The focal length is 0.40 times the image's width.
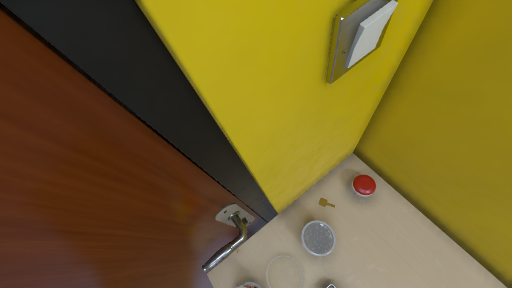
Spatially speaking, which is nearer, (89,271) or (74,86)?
(74,86)

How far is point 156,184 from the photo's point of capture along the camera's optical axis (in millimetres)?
258

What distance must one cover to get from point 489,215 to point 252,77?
0.590m

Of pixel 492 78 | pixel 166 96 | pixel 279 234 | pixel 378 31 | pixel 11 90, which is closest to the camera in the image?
pixel 11 90

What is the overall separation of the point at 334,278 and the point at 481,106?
513mm

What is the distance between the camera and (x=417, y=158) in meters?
0.514

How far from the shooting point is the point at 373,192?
0.613 m

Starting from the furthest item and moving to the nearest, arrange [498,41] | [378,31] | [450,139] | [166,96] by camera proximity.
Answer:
[450,139], [498,41], [378,31], [166,96]

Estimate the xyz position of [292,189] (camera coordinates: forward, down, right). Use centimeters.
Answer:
(57.7, 12.2, 9.8)

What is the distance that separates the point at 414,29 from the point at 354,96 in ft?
0.405

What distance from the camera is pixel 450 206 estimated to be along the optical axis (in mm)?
524

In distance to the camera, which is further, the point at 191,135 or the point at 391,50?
the point at 391,50

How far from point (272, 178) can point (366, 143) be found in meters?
0.397

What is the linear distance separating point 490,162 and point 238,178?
439mm

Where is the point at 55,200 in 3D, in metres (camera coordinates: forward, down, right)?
(0.187, 0.049, -0.175)

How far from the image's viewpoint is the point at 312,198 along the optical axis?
27.09 inches

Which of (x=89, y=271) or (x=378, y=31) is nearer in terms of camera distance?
(x=378, y=31)

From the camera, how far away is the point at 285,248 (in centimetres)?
64.0

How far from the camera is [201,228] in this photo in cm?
45.6

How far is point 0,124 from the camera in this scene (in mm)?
128

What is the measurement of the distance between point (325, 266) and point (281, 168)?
0.390 meters

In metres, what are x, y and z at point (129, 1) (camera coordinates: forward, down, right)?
(0.120, -0.080, -0.071)

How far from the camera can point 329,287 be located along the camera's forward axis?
0.577 metres
